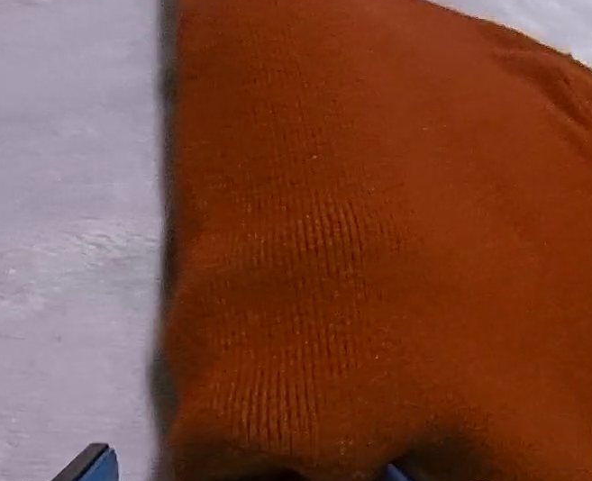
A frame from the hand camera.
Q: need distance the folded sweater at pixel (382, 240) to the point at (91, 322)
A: 0.084 m
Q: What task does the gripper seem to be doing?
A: It seems to be handling or folding a knitted garment.
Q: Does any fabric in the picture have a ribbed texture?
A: Yes, part of the fabric shows ribbed lines.
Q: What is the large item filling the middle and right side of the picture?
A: A rust-orange knitted garment
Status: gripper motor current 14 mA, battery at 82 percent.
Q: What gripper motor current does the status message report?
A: 14 mA
